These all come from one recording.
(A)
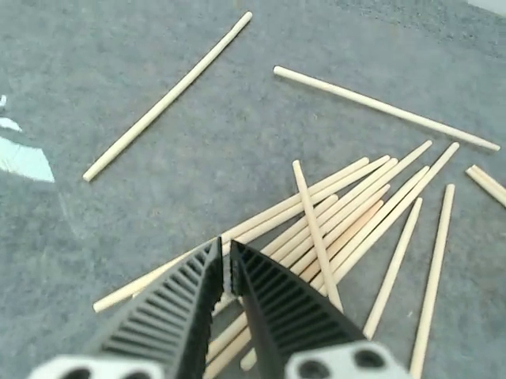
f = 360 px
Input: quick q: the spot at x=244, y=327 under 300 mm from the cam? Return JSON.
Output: {"result": true}
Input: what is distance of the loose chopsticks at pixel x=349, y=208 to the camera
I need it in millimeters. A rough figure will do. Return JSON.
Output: {"result_mm": 205}
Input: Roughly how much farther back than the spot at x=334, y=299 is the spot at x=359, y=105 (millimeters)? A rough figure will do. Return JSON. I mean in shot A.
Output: {"result_mm": 50}
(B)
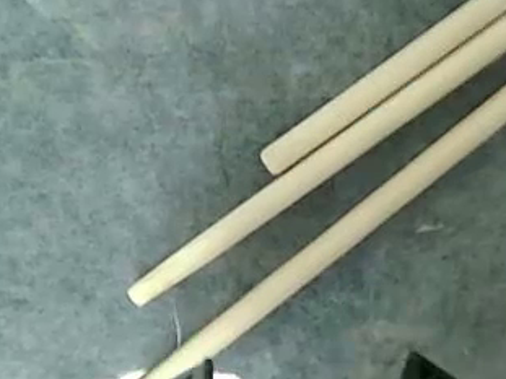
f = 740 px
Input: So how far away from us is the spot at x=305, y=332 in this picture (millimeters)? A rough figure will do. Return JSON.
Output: {"result_mm": 135}
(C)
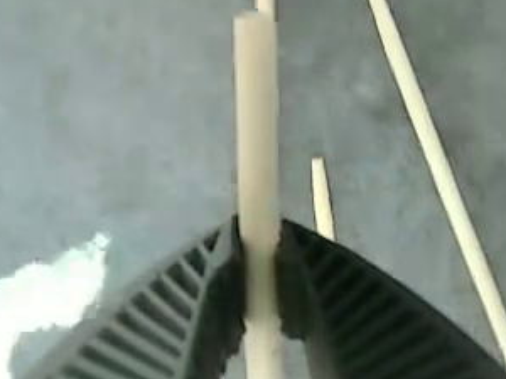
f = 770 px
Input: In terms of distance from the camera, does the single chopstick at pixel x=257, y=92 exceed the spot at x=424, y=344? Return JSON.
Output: {"result": true}
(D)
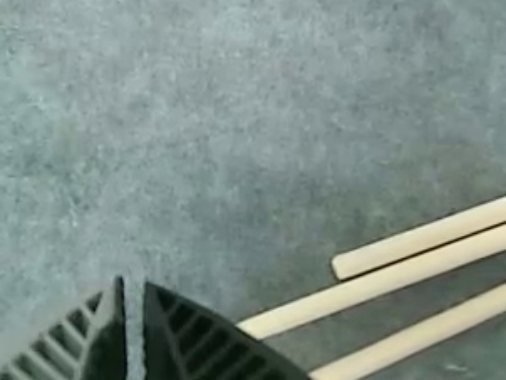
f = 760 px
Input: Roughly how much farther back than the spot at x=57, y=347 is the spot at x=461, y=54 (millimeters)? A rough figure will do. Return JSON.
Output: {"result_mm": 61}
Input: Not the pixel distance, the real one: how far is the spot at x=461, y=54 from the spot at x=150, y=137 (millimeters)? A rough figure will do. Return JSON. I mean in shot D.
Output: {"result_mm": 68}
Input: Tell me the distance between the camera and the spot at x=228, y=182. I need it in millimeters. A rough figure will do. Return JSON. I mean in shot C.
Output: {"result_mm": 230}
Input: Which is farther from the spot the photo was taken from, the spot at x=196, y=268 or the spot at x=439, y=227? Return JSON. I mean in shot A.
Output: {"result": "spot at x=439, y=227"}
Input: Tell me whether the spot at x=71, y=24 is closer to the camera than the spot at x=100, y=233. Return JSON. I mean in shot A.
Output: {"result": false}
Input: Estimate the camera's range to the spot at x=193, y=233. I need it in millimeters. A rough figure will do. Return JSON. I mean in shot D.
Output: {"result_mm": 158}
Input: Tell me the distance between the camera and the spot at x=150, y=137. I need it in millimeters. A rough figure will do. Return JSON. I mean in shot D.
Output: {"result_mm": 155}
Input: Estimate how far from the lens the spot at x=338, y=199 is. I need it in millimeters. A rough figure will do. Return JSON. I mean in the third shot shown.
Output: {"result_mm": 227}
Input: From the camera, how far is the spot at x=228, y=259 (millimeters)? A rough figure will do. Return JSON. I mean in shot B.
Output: {"result_mm": 131}
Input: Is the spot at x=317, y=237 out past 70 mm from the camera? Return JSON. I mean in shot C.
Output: {"result": true}
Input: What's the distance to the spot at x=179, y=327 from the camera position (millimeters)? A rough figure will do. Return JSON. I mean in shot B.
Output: {"result_mm": 134}
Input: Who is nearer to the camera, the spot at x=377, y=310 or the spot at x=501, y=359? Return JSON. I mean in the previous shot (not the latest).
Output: {"result": "spot at x=377, y=310"}
